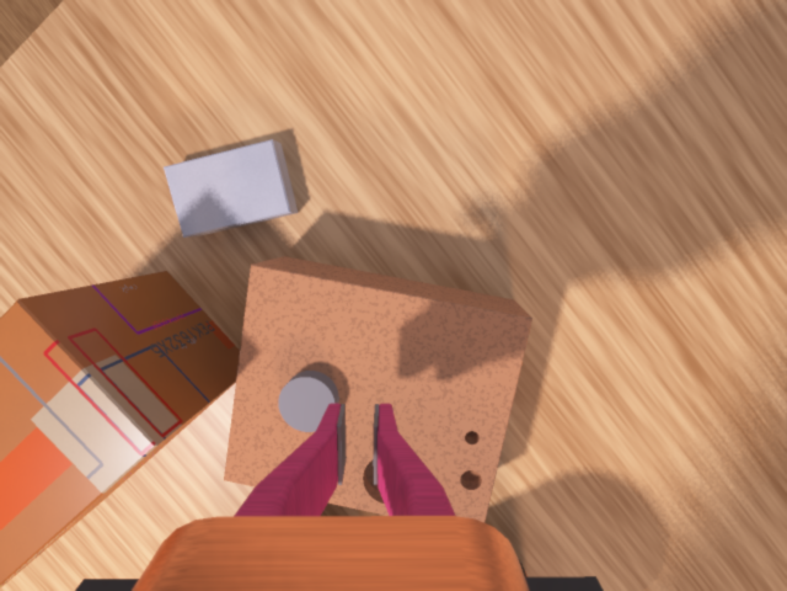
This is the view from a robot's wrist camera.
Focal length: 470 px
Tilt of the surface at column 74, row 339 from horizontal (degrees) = 90°
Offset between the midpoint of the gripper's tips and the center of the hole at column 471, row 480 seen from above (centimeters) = 6 cm
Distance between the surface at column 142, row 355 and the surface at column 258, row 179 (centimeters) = 10 cm
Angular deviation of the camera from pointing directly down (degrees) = 10°
